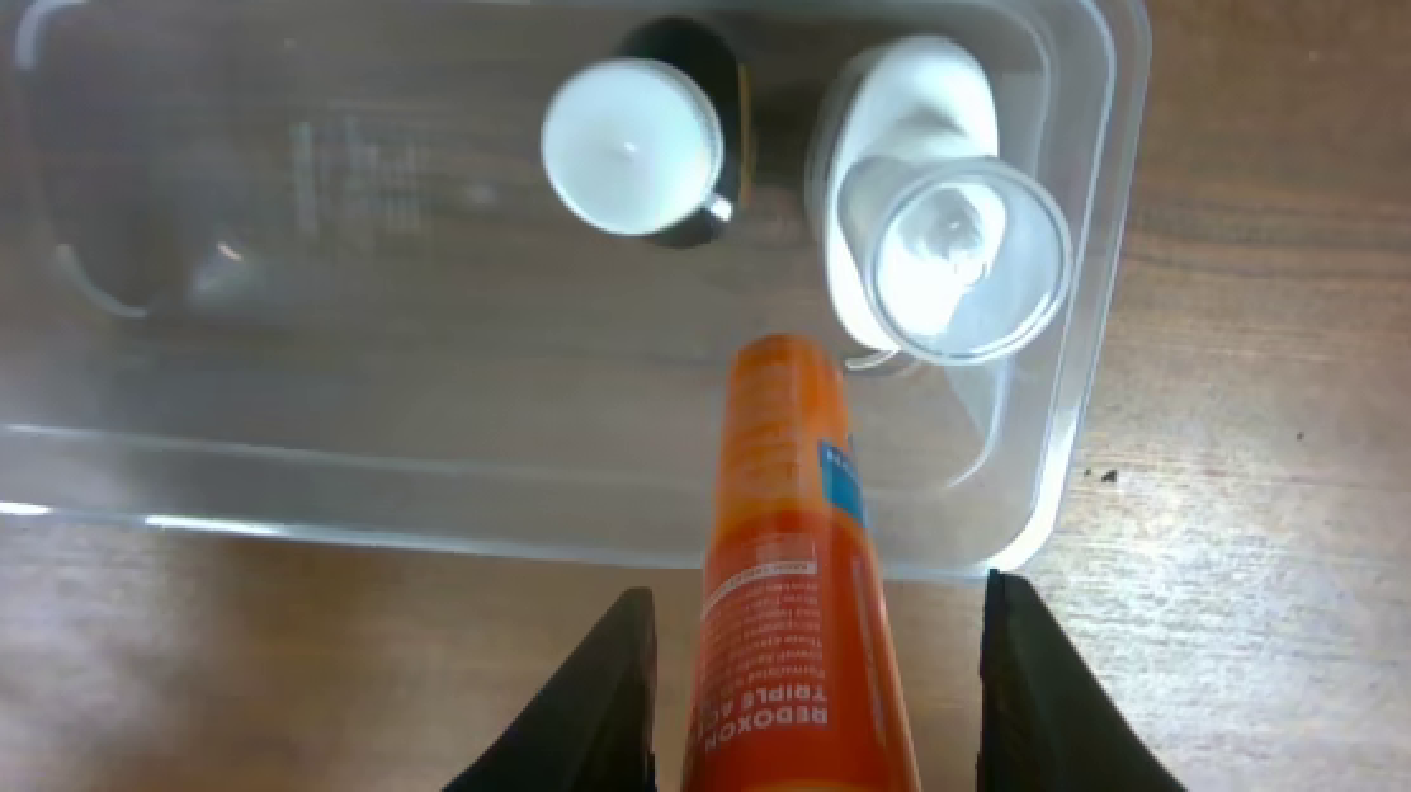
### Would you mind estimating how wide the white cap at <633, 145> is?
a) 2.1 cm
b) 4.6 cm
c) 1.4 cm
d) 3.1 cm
d)

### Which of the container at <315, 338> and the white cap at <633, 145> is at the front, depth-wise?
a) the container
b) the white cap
b)

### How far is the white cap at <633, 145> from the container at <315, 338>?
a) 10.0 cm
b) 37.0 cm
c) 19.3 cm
c)

